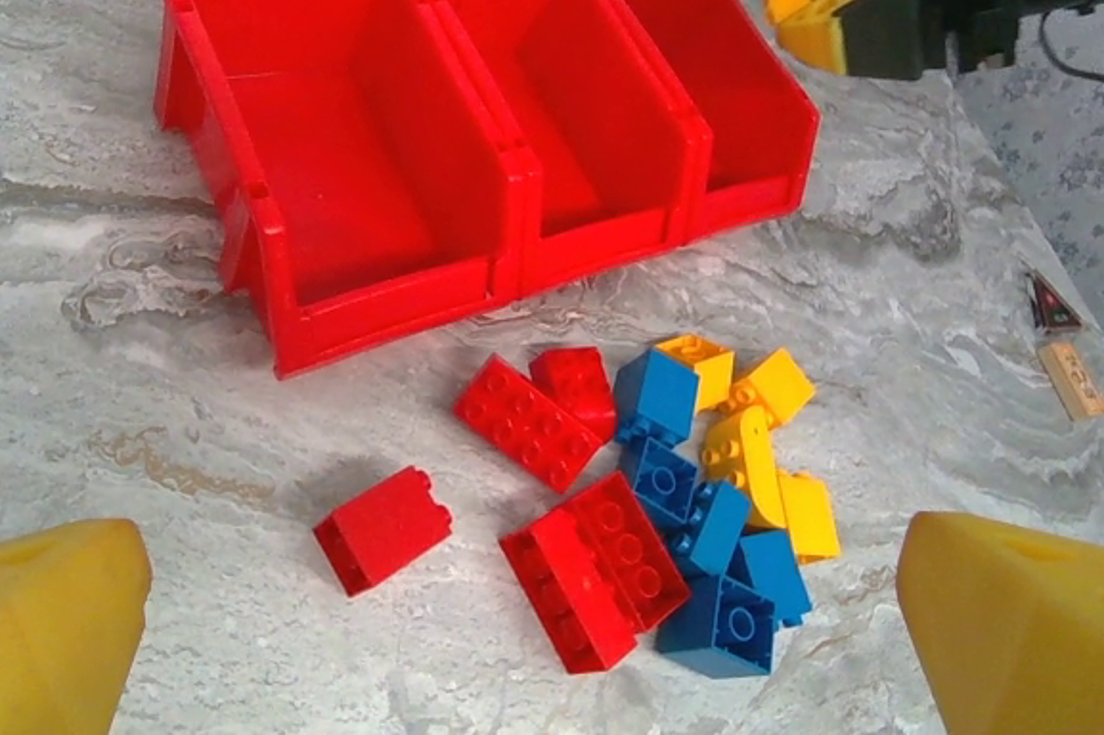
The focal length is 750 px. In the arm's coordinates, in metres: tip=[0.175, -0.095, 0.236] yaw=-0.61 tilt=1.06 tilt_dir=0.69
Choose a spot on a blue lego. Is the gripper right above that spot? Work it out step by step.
Blue lego: pixel (722, 630)
Where the gripper would land: (246, 674)
Offset right in the picture ≈ 0.189 m
Offset up in the picture ≈ 0.021 m
Picture right, in the arm's axes = (cos(yaw), sin(yaw)) = (cos(-0.61), sin(-0.61)) = (0.820, -0.573)
Picture up, in the arm's axes = (-sin(yaw), cos(yaw)) = (0.573, 0.820)
Move = offset right × picture right + offset up × picture up = 0.189 × (0.820, -0.573) + 0.021 × (0.573, 0.820) = (0.167, -0.091) m
Goal = tip + move = (0.175, -0.095) + (0.167, -0.091) = (0.342, -0.186) m
Length of the move = √(0.167² + (-0.091)²) = 0.190 m
Lined up (within 0.02 m)? 0.190 ≥ 0.02, so no
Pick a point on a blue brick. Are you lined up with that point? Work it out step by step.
Blue brick: pixel (662, 477)
Where the gripper would land: (246, 674)
Offset right in the picture ≈ 0.179 m
Offset up in the picture ≈ 0.092 m
Picture right, in the arm's axes = (cos(yaw), sin(yaw)) = (cos(-0.61), sin(-0.61)) = (0.820, -0.573)
Picture up, in the arm's axes = (-sin(yaw), cos(yaw)) = (0.573, 0.820)
Move = offset right × picture right + offset up × picture up = 0.179 × (0.820, -0.573) + 0.092 × (0.573, 0.820) = (0.199, -0.027) m
Goal = tip + move = (0.175, -0.095) + (0.199, -0.027) = (0.374, -0.122) m
Length of the move = √(0.199² + (-0.027)²) = 0.201 m
Lined up (within 0.02 m)? 0.201 ≥ 0.02, so no
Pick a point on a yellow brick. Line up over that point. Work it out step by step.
Yellow brick: pixel (735, 456)
Where the gripper would land: (246, 674)
Offset right in the picture ≈ 0.219 m
Offset up in the picture ≈ 0.106 m
Picture right, in the arm's axes = (cos(yaw), sin(yaw)) = (cos(-0.61), sin(-0.61)) = (0.820, -0.573)
Picture up, in the arm's axes = (-sin(yaw), cos(yaw)) = (0.573, 0.820)
Move = offset right × picture right + offset up × picture up = 0.219 × (0.820, -0.573) + 0.106 × (0.573, 0.820) = (0.240, -0.039) m
Goal = tip + move = (0.175, -0.095) + (0.240, -0.039) = (0.415, -0.134) m
Length of the move = √(0.240² + (-0.039)²) = 0.243 m
Lined up already (within 0.02 m)? 0.243 ≥ 0.02, so no
